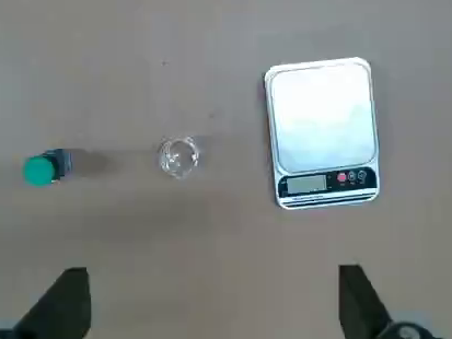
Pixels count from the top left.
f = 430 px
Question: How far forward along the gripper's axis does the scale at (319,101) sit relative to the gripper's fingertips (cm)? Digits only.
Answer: 42.4

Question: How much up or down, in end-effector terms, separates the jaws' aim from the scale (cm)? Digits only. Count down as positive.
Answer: -3.1

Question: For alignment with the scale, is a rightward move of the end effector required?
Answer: Yes.

